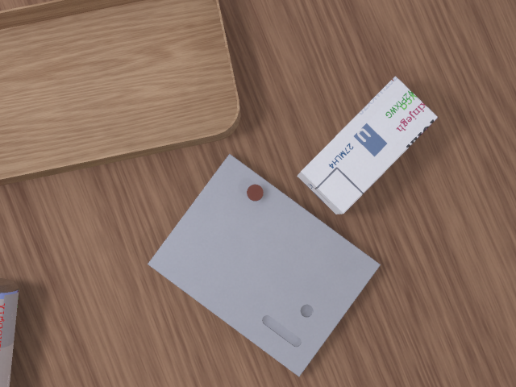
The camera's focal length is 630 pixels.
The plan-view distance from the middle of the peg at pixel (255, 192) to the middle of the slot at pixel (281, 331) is 4.3 in.
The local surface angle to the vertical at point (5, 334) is 13 degrees.
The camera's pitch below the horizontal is 88 degrees.
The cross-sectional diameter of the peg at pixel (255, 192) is 0.5 in.
